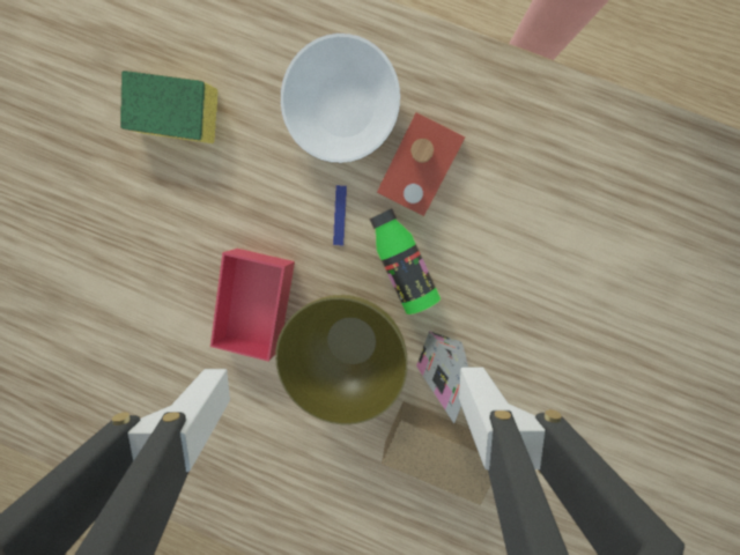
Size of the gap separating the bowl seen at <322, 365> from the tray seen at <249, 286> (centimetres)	2cm
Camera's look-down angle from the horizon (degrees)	77°
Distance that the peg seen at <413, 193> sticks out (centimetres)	2cm
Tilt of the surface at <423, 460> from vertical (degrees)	90°
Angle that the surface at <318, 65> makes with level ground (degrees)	45°
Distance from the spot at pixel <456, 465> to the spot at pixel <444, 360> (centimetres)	14cm
